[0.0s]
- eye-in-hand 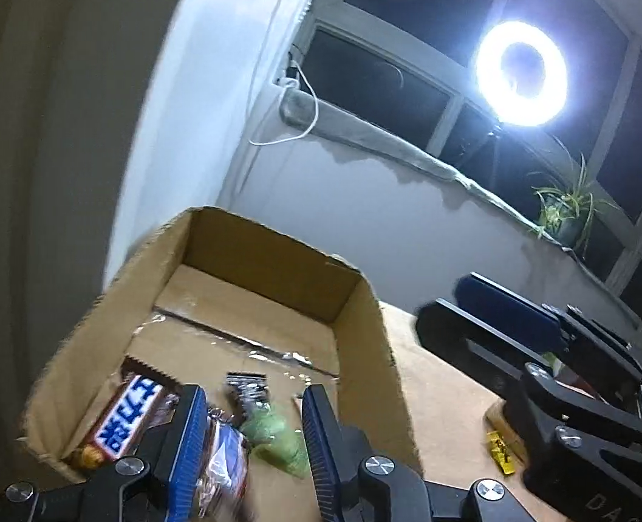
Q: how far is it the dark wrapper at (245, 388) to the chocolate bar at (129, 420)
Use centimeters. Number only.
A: 9.1
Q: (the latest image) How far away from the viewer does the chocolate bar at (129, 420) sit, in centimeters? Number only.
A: 14.8
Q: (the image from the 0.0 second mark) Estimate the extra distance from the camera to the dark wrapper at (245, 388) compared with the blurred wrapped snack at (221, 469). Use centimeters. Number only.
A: 7.9
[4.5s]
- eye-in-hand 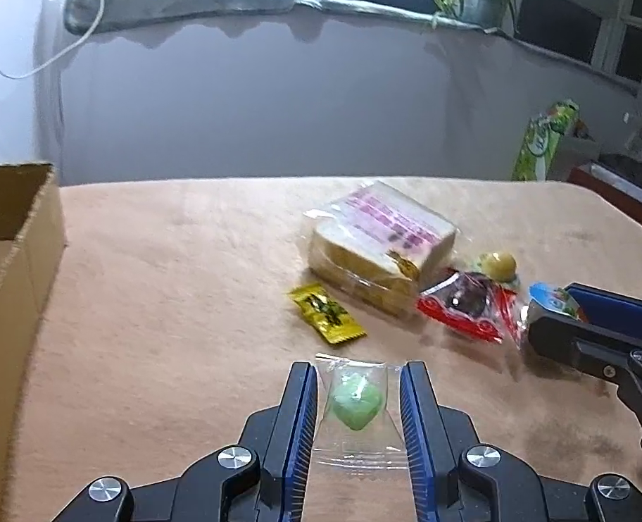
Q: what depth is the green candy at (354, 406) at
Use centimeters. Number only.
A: 11.3
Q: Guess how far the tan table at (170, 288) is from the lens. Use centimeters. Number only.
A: 27.6
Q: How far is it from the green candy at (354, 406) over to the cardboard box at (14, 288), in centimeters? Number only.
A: 18.5
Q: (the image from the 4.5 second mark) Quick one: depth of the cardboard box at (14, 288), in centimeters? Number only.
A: 18.4
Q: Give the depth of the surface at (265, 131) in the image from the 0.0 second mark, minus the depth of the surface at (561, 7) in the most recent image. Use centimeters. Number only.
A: -81.6
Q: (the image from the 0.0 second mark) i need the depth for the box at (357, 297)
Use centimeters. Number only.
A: 33.6
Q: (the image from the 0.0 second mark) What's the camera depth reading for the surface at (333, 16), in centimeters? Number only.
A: 130.5
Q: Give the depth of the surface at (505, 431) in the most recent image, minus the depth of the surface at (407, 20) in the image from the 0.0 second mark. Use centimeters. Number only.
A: -112.1
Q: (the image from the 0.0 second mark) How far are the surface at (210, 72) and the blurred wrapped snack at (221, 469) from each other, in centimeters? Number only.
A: 25.9
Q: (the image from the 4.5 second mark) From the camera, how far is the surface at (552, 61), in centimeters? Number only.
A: 90.7
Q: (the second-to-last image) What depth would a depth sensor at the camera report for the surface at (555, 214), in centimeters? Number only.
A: 82.7
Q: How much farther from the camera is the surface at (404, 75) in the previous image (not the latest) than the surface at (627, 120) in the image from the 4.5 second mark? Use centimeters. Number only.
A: 40.6
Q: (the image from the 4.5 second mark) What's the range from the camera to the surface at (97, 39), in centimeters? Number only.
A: 62.8
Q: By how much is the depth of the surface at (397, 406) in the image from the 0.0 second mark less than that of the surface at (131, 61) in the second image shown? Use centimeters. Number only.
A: 46.6
